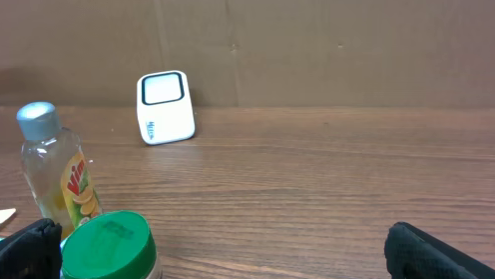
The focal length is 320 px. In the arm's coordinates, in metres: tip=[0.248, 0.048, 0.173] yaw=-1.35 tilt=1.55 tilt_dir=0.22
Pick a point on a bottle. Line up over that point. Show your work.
Bottle: at (54, 175)
Where the gripper would land: below the image
Error right in the image ≈ -0.168 m
Error up in the image ≈ 0.166 m
Image right, in the arm's axes = (cos(yaw), sin(yaw)) = (cos(-1.35), sin(-1.35)) = (0.219, -0.976)
Image up, in the arm's axes = (-sin(yaw), cos(yaw)) = (0.976, 0.219)
Move = error right × image right + error up × image up = -0.168 × (0.219, -0.976) + 0.166 × (0.976, 0.219) = (0.125, 0.200) m
Target = tip + move = (0.248, 0.048) + (0.125, 0.200) = (0.373, 0.248) m
Length of the move = √(0.125² + 0.200²) = 0.236 m
Lined up before moving (within 0.02 m)? 0.236 ≥ 0.02, so no
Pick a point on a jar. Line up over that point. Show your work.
Jar: at (111, 255)
Where the gripper would land: below the image
Error right in the image ≈ -0.096 m
Error up in the image ≈ 0.092 m
Image right, in the arm's axes = (cos(yaw), sin(yaw)) = (cos(-1.35), sin(-1.35)) = (0.219, -0.976)
Image up, in the arm's axes = (-sin(yaw), cos(yaw)) = (0.976, 0.219)
Move = error right × image right + error up × image up = -0.096 × (0.219, -0.976) + 0.092 × (0.976, 0.219) = (0.069, 0.114) m
Target = tip + move = (0.248, 0.048) + (0.069, 0.114) = (0.317, 0.162) m
Length of the move = √(0.069² + 0.114²) = 0.133 m
Lined up before moving (within 0.02 m)? 0.133 ≥ 0.02, so no
